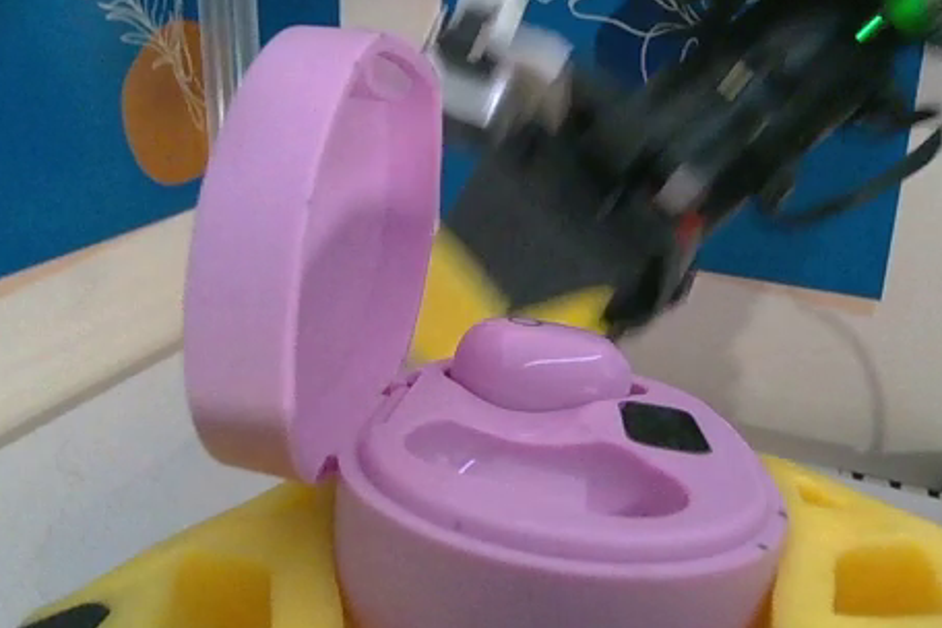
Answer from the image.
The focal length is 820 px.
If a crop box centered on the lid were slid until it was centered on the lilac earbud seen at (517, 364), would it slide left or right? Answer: right
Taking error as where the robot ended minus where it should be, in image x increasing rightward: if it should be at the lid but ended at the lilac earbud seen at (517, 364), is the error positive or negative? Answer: positive
